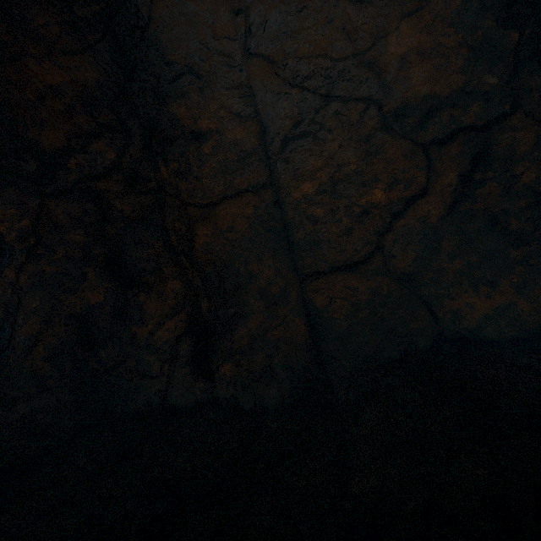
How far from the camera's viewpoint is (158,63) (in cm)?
309

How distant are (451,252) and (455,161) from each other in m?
1.12

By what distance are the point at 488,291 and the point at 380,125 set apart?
2.33 metres

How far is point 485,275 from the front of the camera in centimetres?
323

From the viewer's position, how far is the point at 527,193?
3234 millimetres

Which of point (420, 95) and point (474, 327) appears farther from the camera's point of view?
point (420, 95)

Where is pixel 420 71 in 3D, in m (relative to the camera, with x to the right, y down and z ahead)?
(1.82, -2.42, 3.29)

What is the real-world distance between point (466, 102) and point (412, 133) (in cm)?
76

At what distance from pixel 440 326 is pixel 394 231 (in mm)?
1230

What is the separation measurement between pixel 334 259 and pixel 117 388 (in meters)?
3.16

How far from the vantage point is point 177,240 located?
11.1 ft

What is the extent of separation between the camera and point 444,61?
10.8 feet

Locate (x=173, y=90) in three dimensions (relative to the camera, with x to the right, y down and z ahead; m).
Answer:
(-1.15, -2.15, 3.22)

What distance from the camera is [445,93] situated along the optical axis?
3350 millimetres

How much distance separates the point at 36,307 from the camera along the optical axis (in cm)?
335

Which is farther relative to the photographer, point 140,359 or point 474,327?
point 140,359

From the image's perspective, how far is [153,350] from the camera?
3.54 m

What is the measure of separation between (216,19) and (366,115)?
6.51 feet

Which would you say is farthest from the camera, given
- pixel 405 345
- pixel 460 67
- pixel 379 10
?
pixel 460 67

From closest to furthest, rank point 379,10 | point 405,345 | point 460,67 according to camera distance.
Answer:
point 405,345, point 379,10, point 460,67

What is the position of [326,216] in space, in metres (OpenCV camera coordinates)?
(0.70, -0.67, 3.37)

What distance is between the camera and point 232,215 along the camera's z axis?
3.46 metres

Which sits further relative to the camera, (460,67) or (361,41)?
(460,67)
